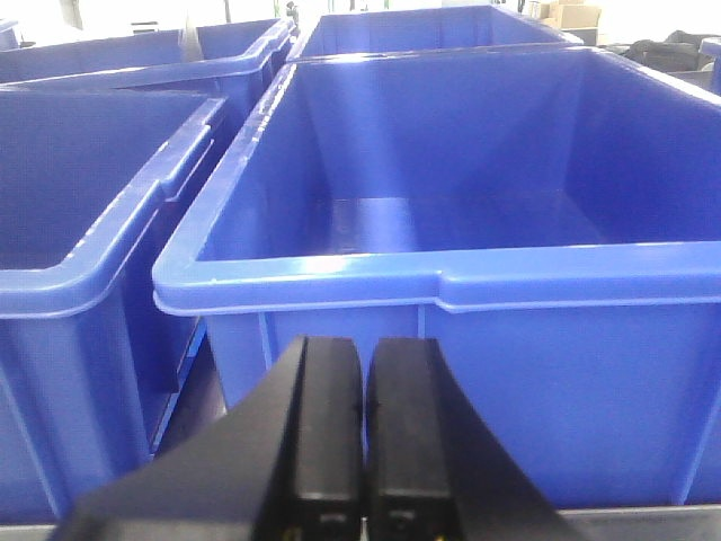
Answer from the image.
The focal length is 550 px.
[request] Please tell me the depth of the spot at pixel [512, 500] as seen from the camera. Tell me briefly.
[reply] The spot at pixel [512, 500] is at a depth of 69mm.
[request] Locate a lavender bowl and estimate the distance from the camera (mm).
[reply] No lavender bowl in view, so I can't say.
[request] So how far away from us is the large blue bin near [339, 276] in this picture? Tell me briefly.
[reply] Looking through the camera, the large blue bin near [339, 276] is about 220mm away.
